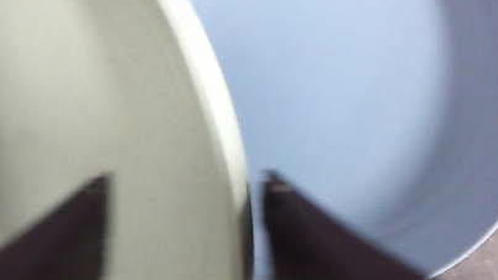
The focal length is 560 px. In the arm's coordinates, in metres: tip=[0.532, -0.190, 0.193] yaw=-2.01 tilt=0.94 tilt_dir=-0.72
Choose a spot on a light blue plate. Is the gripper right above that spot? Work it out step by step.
Light blue plate: pixel (368, 1)
Where the gripper would land: (186, 190)
Offset right in the image ≈ 0.097 m
Offset up in the image ≈ 0.105 m
Image right, in the arm's axes = (cos(yaw), sin(yaw)) = (cos(-2.01), sin(-2.01)) = (-0.425, -0.905)
Image up, in the arm's axes = (-sin(yaw), cos(yaw)) = (0.905, -0.425)
Move = offset right × image right + offset up × image up = 0.097 × (-0.425, -0.905) + 0.105 × (0.905, -0.425) = (0.054, -0.132) m
Goal = tip + move = (0.532, -0.190) + (0.054, -0.132) = (0.586, -0.322) m
Length of the move = √(0.054² + (-0.132)²) = 0.143 m
Lined up (within 0.02 m)? 0.143 ≥ 0.02, so no
